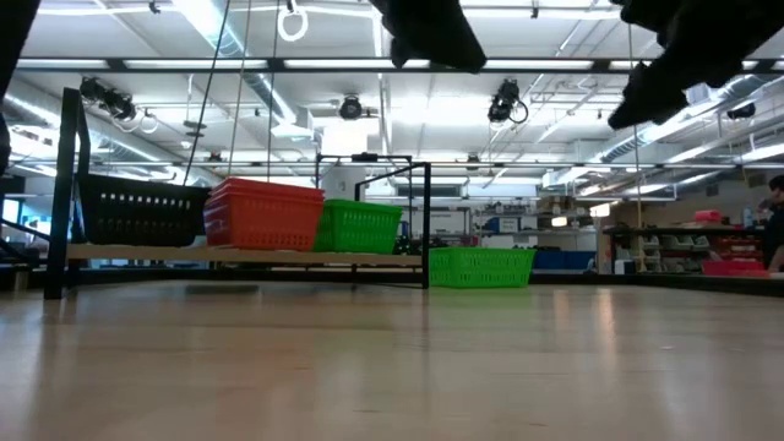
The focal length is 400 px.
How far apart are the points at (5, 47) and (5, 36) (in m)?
0.01
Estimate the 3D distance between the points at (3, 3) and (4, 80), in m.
0.07
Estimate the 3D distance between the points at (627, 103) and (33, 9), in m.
0.57
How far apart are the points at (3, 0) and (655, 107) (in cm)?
61.1
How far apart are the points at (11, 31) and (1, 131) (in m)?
0.10
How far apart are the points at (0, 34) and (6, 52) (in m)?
0.02
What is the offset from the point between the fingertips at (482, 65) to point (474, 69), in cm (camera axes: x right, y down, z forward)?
-0.6, 0.1, 0.6
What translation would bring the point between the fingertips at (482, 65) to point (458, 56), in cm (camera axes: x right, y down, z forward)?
-2.4, -0.5, -0.8
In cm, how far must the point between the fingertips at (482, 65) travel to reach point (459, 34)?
3.7
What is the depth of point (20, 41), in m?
0.40
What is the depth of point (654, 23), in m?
0.36
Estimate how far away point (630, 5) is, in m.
0.36
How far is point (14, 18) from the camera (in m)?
0.39
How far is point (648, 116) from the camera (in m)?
0.36
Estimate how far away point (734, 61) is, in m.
0.29
